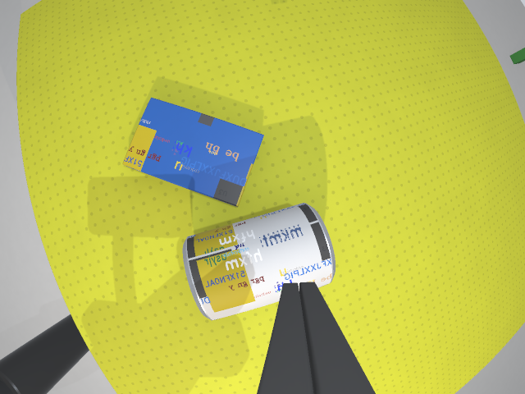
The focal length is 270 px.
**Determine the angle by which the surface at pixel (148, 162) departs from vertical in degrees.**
90

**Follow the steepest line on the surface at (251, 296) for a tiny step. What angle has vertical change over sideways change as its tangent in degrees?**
28

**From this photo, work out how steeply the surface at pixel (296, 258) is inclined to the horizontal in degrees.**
2

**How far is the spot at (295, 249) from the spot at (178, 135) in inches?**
5.7

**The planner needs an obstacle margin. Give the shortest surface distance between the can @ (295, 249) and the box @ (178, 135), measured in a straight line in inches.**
0.6

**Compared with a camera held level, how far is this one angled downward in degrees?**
83

